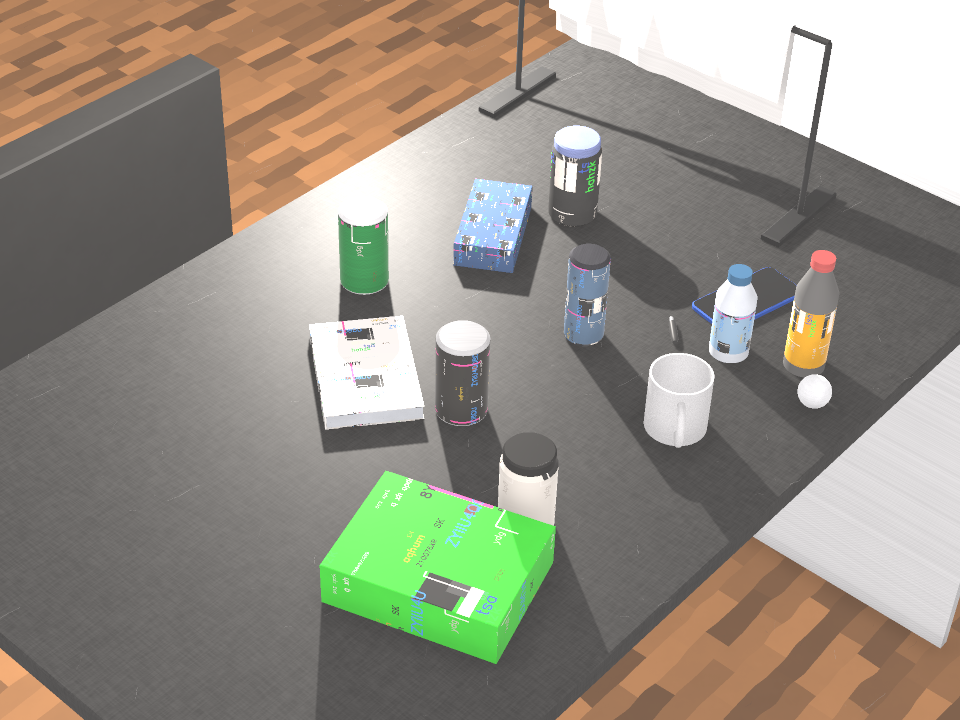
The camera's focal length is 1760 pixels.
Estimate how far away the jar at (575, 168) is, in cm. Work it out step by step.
Physical size ≈ 14.2 cm
Edges: (572, 226), (578, 126)
Size in pixels = √((578 - 572)² + (226 - 126)²) = 100 px
Distance = focal length · physical size / size in pixels = 1760 · 14.2 / 100 = 249.9 cm
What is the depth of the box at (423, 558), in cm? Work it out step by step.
Physical size ≈ 22.2 cm
Edges: (344, 530), (532, 597)
Size in pixels = √((532 - 344)² + (597 - 530)²) = 200 px
Distance = focal length · physical size / size in pixels = 1760 · 22.2 / 200 = 195.4 cm
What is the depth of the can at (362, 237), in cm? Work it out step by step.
Physical size ≈ 13.3 cm
Edges: (362, 196), (364, 294)
Size in pixels = √((364 - 362)² + (294 - 196)²) = 98 px
Distance = focal length · physical size / size in pixels = 1760 · 13.3 / 98 = 238.9 cm
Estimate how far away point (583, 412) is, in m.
2.205
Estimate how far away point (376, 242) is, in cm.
232.1
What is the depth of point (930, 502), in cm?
289.5
